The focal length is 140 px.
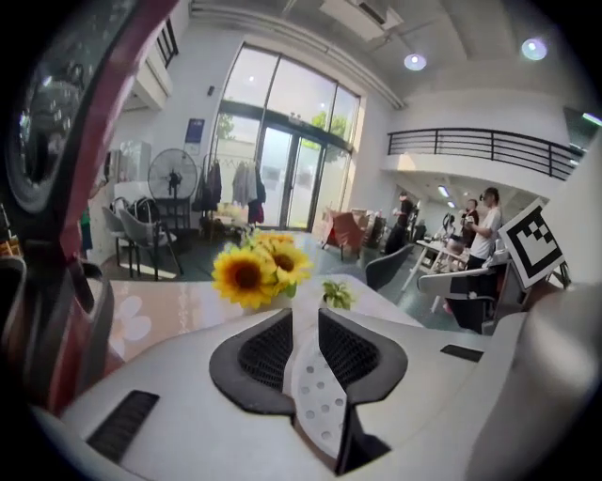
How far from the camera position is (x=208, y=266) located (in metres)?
1.559

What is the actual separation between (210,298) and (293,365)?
22.4 centimetres

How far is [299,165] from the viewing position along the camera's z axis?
317.3 centimetres

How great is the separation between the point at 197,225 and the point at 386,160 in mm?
5364

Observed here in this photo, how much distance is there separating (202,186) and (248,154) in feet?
3.738

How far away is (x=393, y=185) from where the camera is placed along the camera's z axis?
15.205ft

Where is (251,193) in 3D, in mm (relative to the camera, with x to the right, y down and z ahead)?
(-959, -823, 2338)

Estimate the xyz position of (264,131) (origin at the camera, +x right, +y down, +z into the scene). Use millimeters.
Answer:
(-881, -2287, 2529)

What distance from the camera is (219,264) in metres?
0.184

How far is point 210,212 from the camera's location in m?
2.264

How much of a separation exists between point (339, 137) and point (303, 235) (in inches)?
111.22

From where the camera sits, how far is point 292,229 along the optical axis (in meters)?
3.638

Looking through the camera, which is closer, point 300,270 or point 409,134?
point 300,270

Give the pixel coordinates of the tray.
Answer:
(315, 404)

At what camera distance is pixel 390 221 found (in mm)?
5033

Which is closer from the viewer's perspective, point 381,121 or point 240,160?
point 240,160

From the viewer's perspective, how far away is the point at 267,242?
9.32 inches

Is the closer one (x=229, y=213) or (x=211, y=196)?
(x=211, y=196)
